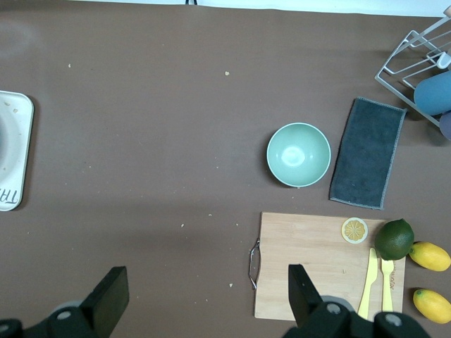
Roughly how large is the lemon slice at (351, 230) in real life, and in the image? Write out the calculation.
Actual size ≈ 6.0 cm
Edge pixels: (341, 230), (368, 230)
Size in the image = 368 - 341 = 27 px
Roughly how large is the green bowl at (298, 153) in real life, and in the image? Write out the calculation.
Actual size ≈ 13.2 cm
Edge pixels: (276, 177), (321, 132)
Size in the image = √((321 - 276)² + (177 - 132)²) = 64 px
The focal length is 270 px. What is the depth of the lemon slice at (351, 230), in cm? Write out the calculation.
Distance from the camera = focal length · actual size / size in the image = 270 · 6.0 / 27 = 60.0 cm
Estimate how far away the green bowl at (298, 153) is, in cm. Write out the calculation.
Distance from the camera = focal length · actual size / size in the image = 270 · 13.2 / 64 = 55.7 cm
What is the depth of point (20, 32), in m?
0.612
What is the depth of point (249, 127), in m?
0.613
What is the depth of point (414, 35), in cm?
61.5
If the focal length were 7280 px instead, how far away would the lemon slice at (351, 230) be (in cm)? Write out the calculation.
Distance from the camera = focal length · actual size / size in the image = 7280 · 6.0 / 27 = 1617.8 cm
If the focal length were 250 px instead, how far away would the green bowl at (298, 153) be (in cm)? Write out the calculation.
Distance from the camera = focal length · actual size / size in the image = 250 · 13.2 / 64 = 51.6 cm
